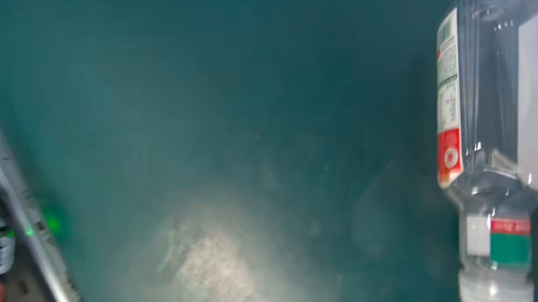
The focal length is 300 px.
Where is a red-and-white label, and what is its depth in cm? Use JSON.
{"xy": [449, 111], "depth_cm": 20.7}
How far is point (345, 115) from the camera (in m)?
0.26
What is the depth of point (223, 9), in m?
0.29
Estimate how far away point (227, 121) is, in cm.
28.2
